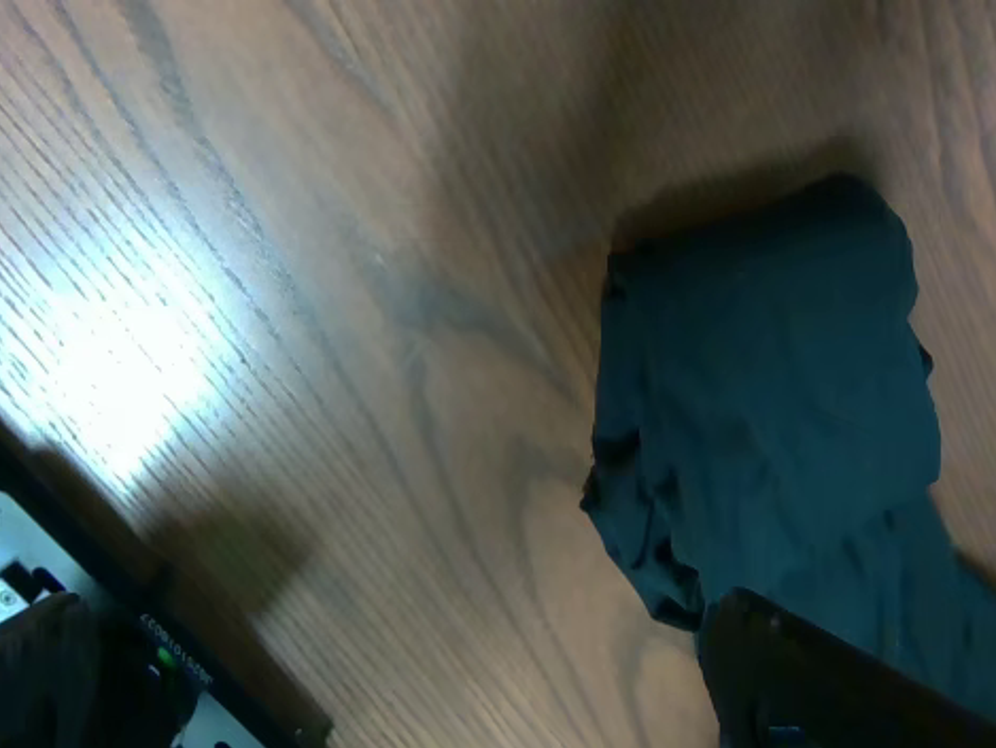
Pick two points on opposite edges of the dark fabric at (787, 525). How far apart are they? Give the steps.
Actual size ~ 14.2 cm
Edges: (633, 585), (936, 469)
Size in pixels = sqrt((936 - 633)**2 + (585 - 469)**2) = 324 px
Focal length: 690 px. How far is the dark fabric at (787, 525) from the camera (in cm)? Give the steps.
Depth = focal length * actual size / size in pixels = 690 * 14.2 / 324 = 30.2 cm
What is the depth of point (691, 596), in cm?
30.6
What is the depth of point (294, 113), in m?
0.26
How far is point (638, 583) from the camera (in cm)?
31.7
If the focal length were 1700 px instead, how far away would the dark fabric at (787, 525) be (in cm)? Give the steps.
Depth = focal length * actual size / size in pixels = 1700 * 14.2 / 324 = 74.5 cm
